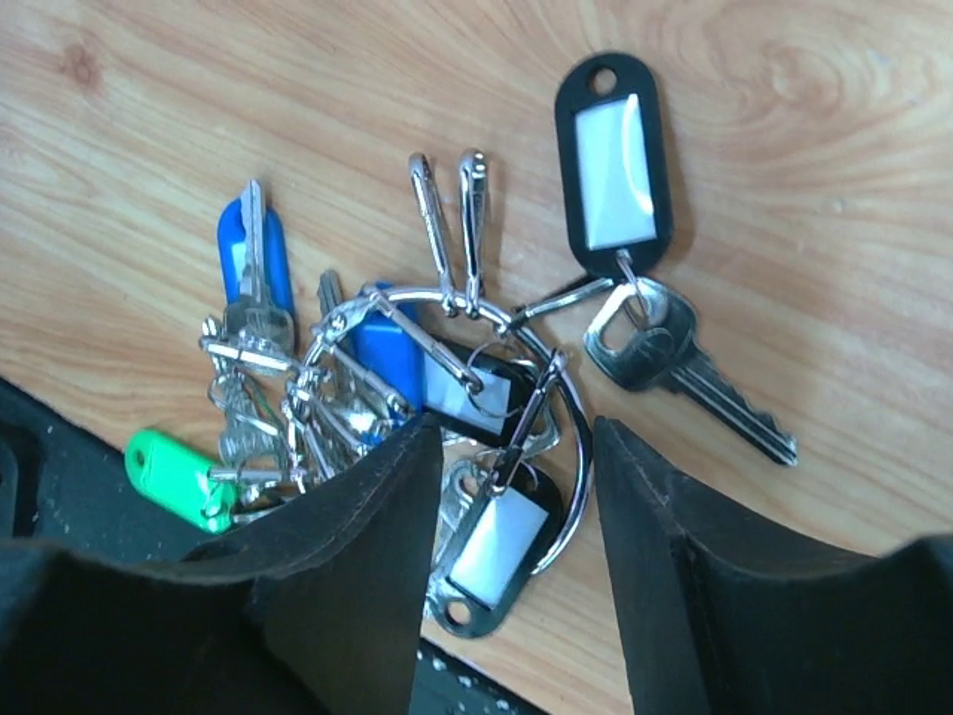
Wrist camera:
Turned upside down, would this picture show the green tag at (169, 468) on the gripper's right?
Answer: yes
In a re-render with exponential distance fog, which would show weaker contrast, the black-framed white tag at (615, 179) or the green tag at (169, 468)?
Answer: the green tag
In a mirror-image copy of this photo, is the bare silver key at (658, 358) to the right or left of the green tag at (169, 468)?
Answer: left
Suppose a radar at the camera lens pinged once. Would the echo off the black-framed white tag at (615, 179) arrive before the echo off the green tag at (169, 468)?
Answer: yes
Would cropping away the right half of the photo leave the bare silver key at (658, 358) in it?
Answer: no
